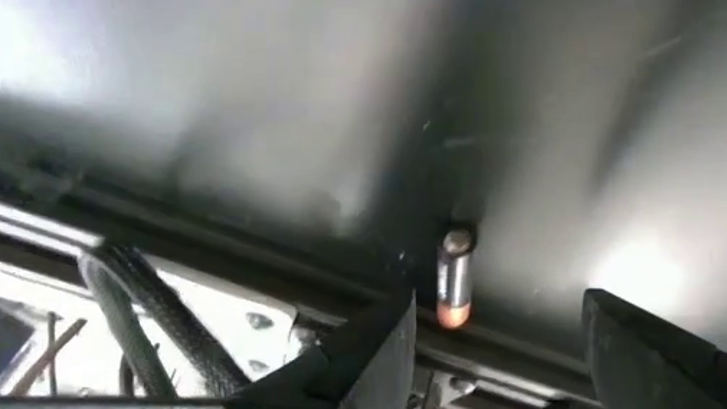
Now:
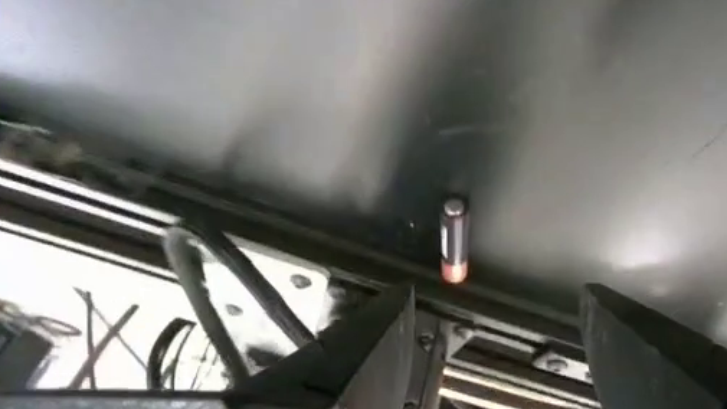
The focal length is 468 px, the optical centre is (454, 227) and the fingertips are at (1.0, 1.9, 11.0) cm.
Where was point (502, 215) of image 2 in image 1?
[514, 249]
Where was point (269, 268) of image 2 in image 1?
[219, 304]
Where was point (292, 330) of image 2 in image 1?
[235, 382]
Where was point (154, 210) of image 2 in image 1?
[68, 227]
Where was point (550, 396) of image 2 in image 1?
out of view
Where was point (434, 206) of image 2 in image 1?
[430, 235]
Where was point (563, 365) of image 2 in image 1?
out of view
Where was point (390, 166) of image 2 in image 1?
[377, 182]
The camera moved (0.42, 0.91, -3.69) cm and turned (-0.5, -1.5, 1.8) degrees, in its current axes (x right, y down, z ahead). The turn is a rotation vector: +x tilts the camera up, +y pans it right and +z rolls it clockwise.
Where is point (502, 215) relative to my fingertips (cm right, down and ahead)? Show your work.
Match in image 1: (514, 249)
Lens distortion: small
Without the rotation = (514, 249) rotated by (0.5, 1.5, -1.8) degrees = (527, 243)
Parallax in y = 243 - 215 = 28 px
Pixels from centre = 243 - 227 = 16 px
Depth = (focal length · move down - pixels from centre · move ahead) / parallax = (468 · 0.91 - 16 · (-3.69)) / 28 = (425.88 - (-59.04)) / 28 = 484.92 / 28 = 17.3 cm
Right of the camera = (x - centre x) · depth / focal length = (502 - 454) · 17.3 / 468 = 1.8 cm
Down from the camera = (y - centre y) · depth / focal length = (215 - 227) · 17.3 / 468 = -0.4 cm
Offset = (right, down, depth) - fingertips = (1.8, -0.4, 17.3) - (1.0, 1.9, 11.0) = (0.8, -2.3, 6.3) cm
Between the fingers? no
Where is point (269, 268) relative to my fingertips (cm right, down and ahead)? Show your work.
Match in image 1: (219, 304)
Lens distortion: small
Without the rotation = (219, 304) rotated by (0.5, 1.5, -1.8) degrees = (237, 306)
Parallax in y = 306 - 268 = 38 px
Pixels from centre = 306 - 227 = 79 px
Depth = (focal length · move down - pixels from centre · move ahead) / parallax = (468 · 0.91 - 79 · (-3.69)) / 38 = (425.88 - (-291.51)) / 38 = 717.39 / 38 = 18.9 cm
Right of the camera = (x - centre x) · depth / focal length = (269 - 454) · 18.9 / 468 = -7.5 cm
Down from the camera = (y - centre y) · depth / focal length = (268 - 227) · 18.9 / 468 = 1.7 cm
Offset = (right, down, depth) - fingertips = (-7.5, 1.7, 18.9) - (1.0, 1.9, 11.0) = (-8.5, -0.2, 7.9) cm
Between the fingers? no
